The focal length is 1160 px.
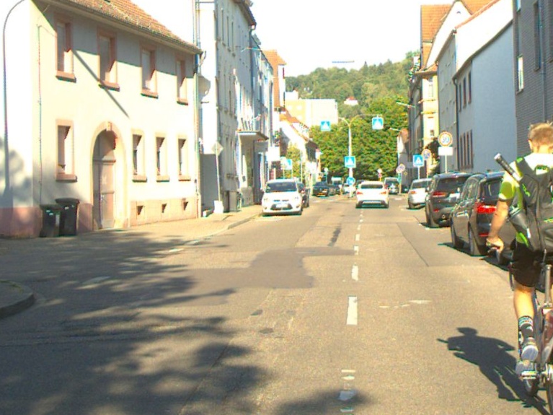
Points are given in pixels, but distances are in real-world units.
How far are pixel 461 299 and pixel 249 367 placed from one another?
5850 mm

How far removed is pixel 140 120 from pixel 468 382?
3408 cm

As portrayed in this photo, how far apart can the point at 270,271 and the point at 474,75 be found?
39.9m

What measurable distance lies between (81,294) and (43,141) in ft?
56.9

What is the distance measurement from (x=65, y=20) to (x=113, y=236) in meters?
6.64

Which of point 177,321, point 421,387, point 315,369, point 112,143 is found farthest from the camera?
point 112,143

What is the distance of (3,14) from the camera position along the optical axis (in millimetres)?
33474

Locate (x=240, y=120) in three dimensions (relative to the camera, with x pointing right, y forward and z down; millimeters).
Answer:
(-2048, 66588, -4749)

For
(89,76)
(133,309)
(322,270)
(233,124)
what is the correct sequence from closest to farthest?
1. (133,309)
2. (322,270)
3. (89,76)
4. (233,124)

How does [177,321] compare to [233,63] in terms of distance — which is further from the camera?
[233,63]

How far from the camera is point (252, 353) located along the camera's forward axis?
34.2 ft

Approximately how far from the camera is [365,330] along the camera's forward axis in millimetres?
11844

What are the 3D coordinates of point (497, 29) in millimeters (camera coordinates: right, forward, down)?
(12952, 67843, -9948)

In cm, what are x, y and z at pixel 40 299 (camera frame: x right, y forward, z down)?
(-341, 1689, 126)

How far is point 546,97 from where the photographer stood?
34704 millimetres

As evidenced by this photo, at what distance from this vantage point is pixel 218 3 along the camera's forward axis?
57.9 meters

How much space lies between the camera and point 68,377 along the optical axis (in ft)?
32.0

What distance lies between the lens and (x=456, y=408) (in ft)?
25.9

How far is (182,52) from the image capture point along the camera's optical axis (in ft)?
154

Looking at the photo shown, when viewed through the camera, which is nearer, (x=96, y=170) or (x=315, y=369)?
(x=315, y=369)

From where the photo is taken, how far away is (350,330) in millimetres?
11886

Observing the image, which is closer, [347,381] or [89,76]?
[347,381]

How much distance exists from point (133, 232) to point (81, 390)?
2761 centimetres
